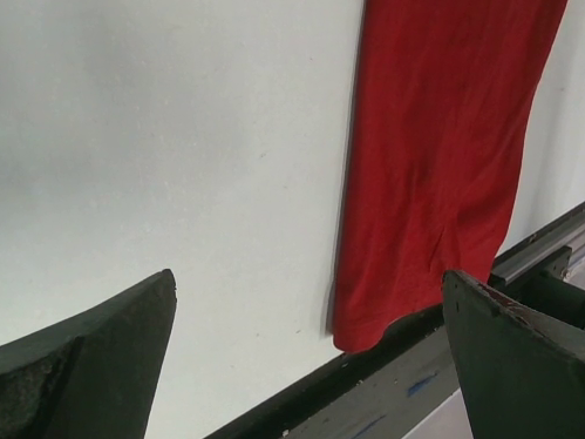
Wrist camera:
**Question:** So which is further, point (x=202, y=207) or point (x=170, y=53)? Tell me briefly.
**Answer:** Point (x=202, y=207) is farther.

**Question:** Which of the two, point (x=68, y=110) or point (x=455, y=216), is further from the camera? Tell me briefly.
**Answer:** That would be point (x=455, y=216).

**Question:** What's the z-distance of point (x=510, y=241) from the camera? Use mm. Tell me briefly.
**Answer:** 478 mm, roughly.

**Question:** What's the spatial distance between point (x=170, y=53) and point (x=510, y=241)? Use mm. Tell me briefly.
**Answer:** I'd say 415 mm.

